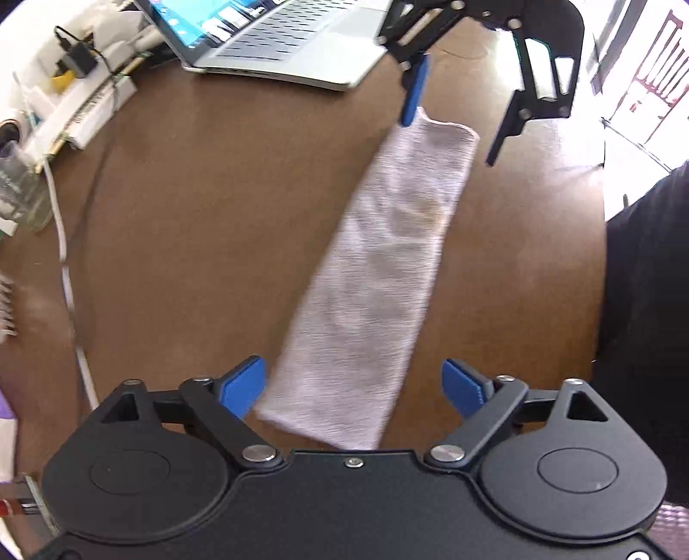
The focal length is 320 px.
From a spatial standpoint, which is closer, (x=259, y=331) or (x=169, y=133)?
(x=259, y=331)

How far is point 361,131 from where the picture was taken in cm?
25.6

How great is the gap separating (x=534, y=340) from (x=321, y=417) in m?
0.152

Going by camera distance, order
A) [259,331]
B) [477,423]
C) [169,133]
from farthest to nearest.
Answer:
[169,133] > [259,331] > [477,423]

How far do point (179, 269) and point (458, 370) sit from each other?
203 millimetres

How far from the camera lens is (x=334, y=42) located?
29.2 cm

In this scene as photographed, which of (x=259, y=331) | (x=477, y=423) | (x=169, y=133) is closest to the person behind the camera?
(x=477, y=423)

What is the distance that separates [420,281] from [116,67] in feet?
1.529

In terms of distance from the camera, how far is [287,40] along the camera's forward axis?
29.9cm

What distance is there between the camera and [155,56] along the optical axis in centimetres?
32.0

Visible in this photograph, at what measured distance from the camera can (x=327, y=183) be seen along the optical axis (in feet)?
0.783

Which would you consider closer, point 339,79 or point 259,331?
point 259,331

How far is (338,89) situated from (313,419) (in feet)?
0.935

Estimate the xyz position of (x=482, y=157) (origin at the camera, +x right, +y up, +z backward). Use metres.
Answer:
(0.112, 0.110, -0.246)

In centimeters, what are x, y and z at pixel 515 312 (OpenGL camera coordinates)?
(11.4, -1.8, -20.4)

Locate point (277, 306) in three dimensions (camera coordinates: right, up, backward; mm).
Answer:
(-47, -13, -207)

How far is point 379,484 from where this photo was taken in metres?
0.052

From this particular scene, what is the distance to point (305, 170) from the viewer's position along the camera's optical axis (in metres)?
0.243

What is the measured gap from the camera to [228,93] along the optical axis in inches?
11.10

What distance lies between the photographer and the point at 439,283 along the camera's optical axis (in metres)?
0.211

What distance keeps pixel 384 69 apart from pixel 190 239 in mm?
254

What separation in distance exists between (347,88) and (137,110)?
0.854ft
